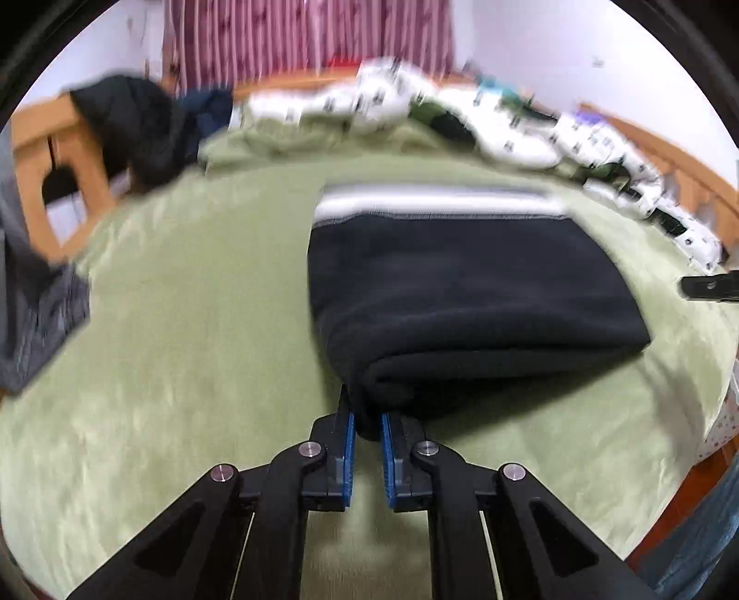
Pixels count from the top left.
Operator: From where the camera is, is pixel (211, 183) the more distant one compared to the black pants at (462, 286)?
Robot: yes
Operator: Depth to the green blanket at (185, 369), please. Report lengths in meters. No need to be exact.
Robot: The green blanket at (185, 369) sits about 0.20 m away.
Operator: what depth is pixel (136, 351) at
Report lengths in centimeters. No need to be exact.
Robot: 21 cm, roughly.
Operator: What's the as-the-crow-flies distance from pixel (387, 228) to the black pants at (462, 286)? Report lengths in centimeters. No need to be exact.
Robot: My estimate is 11 cm.
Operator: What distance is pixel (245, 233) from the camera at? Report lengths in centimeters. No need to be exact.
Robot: I'd estimate 36 cm.
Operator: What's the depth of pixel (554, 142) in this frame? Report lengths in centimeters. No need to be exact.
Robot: It's about 58 cm away.
